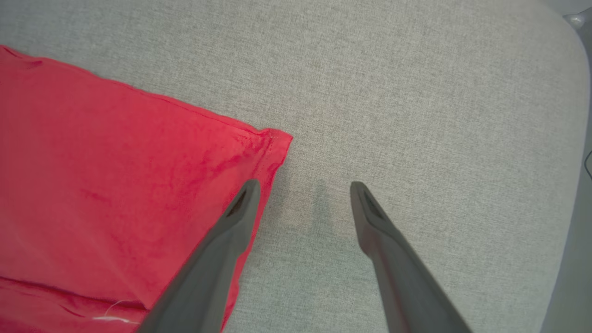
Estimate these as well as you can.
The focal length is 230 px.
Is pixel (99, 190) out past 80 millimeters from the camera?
Yes.

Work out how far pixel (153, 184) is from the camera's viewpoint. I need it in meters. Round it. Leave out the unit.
0.15

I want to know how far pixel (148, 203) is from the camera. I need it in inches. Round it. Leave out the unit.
6

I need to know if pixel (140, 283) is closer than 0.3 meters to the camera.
Yes.

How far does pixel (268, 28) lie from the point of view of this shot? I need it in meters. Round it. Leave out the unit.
0.17

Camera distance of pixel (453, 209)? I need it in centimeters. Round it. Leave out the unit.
18

